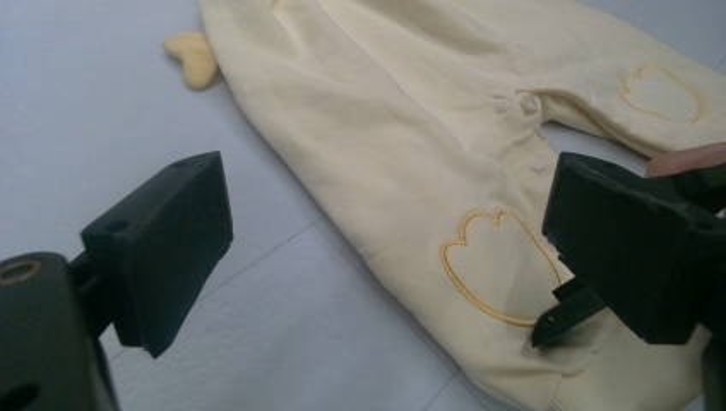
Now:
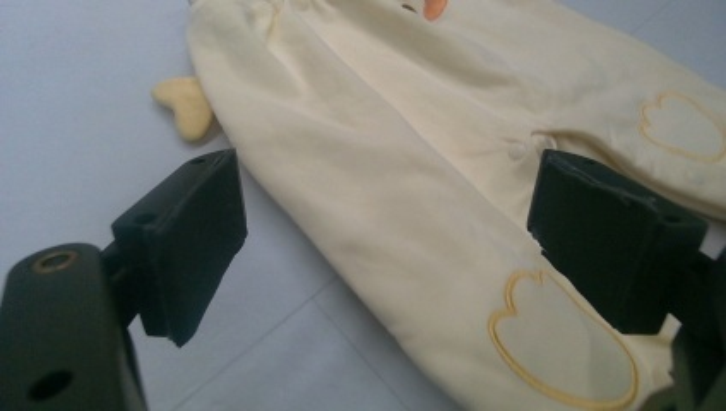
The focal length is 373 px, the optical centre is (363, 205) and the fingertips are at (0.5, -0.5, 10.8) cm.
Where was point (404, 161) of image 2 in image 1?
[385, 112]
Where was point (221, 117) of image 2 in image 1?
[225, 69]
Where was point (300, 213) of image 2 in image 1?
[288, 152]
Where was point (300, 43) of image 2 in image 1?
[302, 11]
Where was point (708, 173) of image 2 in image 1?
[680, 131]
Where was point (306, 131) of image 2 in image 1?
[301, 82]
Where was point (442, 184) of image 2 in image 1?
[418, 133]
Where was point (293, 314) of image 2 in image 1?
[297, 235]
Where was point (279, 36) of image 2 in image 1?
[284, 4]
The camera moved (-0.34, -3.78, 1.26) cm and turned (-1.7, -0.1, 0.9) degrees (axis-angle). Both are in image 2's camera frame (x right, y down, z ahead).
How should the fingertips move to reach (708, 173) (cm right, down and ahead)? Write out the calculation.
Same point in image 1: (680, 131)
Lens distortion: small
Corrected for the turn = (680, 131) rotated by (1.7, 0.1, -0.9) degrees = (682, 114)
Shift in y = 114 - 173 = -59 px
Pixels from centre = 114 - 205 = -91 px
Depth = (focal length * move down - pixels from centre * move ahead) / shift = (373 * (-3.78) - (-91) * 1.26) / (-59) = (-1409.94 - (-114.66)) / (-59) = -1295.28 / (-59) = 22.0 cm
Right of the camera ~ 20.6 cm
Down from the camera ~ -1.9 cm
From the fingertips = (right, down, depth) - fingertips = (20.6, -1.9, 22.0) - (0.5, -0.5, 10.8) = (20.1, -1.4, 11.2) cm
If I closed now, would that point be between the fingertips? no
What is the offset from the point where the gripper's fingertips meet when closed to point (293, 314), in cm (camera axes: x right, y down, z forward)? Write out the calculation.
Same point in image 1: (297, 235)
Lens distortion: small
Corrected for the turn = (297, 235) rotated by (1.7, 0.1, -0.9) degrees = (298, 225)
Shift in y = 225 - 314 = -89 px
Pixels from centre = 225 - 205 = 20 px
Depth = (focal length * move down - pixels from centre * move ahead) / shift = (373 * (-3.78) - 20 * 1.26) / (-89) = (-1409.94 - 25.2) / (-89) = -1435.14 / (-89) = 16.1 cm
Right of the camera = (x - centre x) * depth / focal length = (293 - 363) * 16.1 / 373 = -3.0 cm
Down from the camera = (y - centre y) * depth / focal length = (314 - 205) * 16.1 / 373 = 4.7 cm
From the fingertips = (right, down, depth) - fingertips = (-3.0, 4.7, 16.1) - (0.5, -0.5, 10.8) = (-3.5, 5.2, 5.3) cm
If I closed now, would that point be between the fingertips? no
